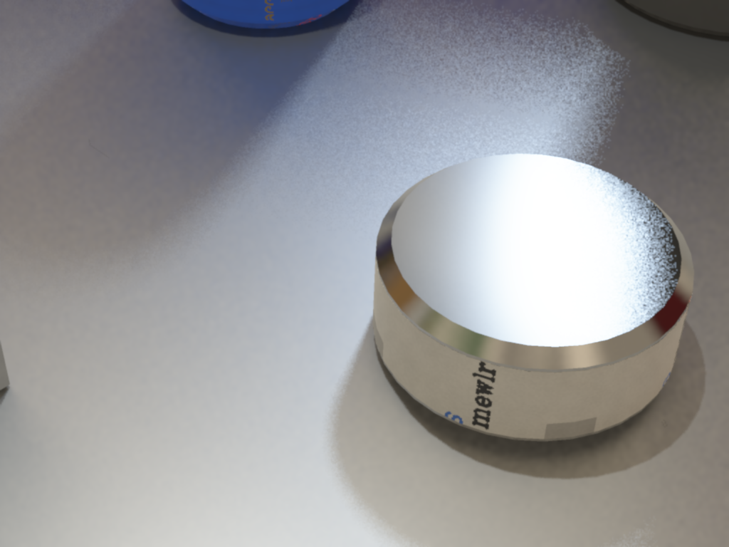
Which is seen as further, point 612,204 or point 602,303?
point 612,204

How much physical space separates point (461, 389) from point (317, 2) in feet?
0.647

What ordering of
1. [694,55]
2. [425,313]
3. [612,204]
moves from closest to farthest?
[425,313] < [612,204] < [694,55]

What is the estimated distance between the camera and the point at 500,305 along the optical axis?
1.145ft

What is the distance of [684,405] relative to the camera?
14.67 inches

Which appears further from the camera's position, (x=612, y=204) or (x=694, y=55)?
(x=694, y=55)

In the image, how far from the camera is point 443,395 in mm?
357

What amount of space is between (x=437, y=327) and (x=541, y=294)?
0.095ft

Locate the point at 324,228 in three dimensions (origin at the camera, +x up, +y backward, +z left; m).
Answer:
(0.014, -0.423, 0.012)

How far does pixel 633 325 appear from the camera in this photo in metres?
0.345

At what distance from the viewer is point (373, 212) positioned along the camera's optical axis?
42.9 cm

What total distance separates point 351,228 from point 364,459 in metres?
0.091

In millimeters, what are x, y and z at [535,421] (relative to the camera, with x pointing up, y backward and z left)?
(-38, -352, -44)

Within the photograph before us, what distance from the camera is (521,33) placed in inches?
19.91

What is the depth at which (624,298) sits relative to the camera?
352 mm

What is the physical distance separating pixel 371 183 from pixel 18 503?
0.156 metres

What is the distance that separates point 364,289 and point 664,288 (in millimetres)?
91

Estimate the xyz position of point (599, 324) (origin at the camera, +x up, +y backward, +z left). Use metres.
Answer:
(-0.013, -0.345, -0.059)

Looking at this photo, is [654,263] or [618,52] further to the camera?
[618,52]

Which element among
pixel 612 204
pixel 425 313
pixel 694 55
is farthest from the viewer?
pixel 694 55

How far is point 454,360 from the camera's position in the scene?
1.135 feet

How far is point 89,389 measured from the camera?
37.2cm

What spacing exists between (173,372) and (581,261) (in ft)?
0.375
